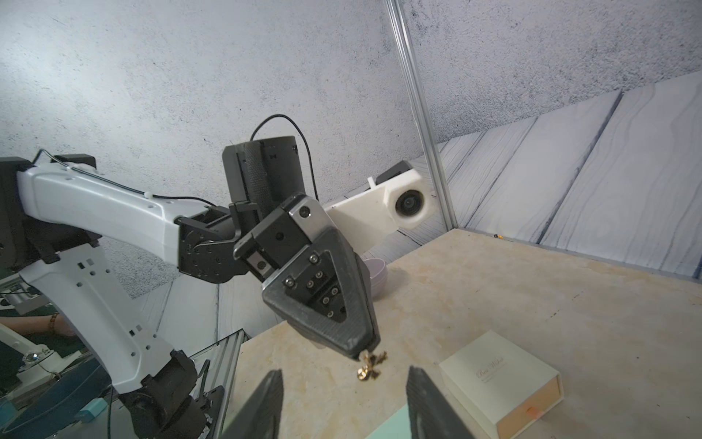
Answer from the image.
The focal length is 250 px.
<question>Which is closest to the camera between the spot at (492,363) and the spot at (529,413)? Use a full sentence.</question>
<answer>Comparing the spot at (492,363) and the spot at (529,413), the smaller distance from the camera belongs to the spot at (529,413).</answer>
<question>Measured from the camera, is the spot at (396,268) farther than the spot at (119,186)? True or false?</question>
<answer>true</answer>
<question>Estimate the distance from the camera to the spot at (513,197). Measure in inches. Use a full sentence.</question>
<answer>The distance from the camera to the spot at (513,197) is 22.5 inches.</answer>
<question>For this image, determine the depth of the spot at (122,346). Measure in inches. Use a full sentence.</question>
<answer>The spot at (122,346) lies at roughly 13.2 inches from the camera.</answer>
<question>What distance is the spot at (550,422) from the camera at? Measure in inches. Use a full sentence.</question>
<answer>The spot at (550,422) has a depth from the camera of 10.1 inches.</answer>
